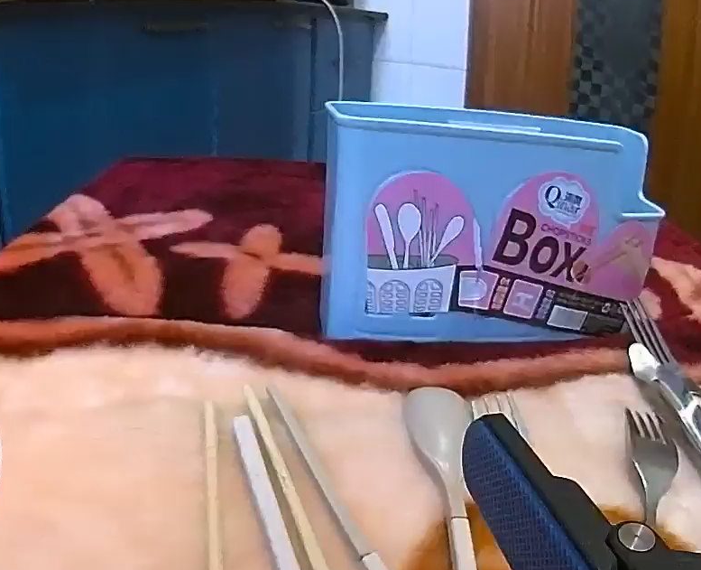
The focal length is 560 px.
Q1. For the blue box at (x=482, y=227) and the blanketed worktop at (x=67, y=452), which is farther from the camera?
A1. the blue box

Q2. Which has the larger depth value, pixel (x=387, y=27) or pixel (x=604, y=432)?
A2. pixel (x=387, y=27)

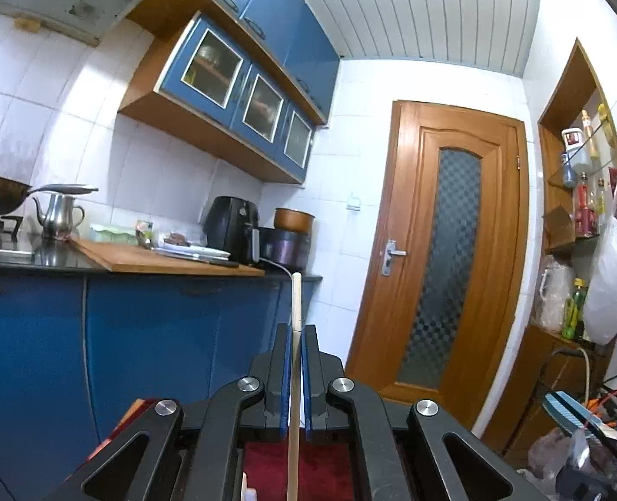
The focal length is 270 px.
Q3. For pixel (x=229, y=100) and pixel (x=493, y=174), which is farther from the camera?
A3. pixel (x=493, y=174)

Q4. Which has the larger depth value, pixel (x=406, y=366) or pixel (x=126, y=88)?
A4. pixel (x=406, y=366)

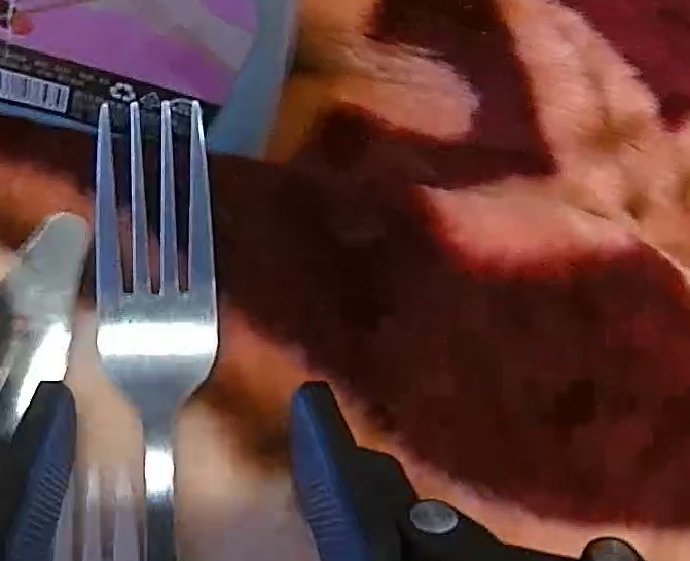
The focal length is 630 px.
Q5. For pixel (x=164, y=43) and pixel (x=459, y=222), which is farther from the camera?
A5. pixel (x=459, y=222)

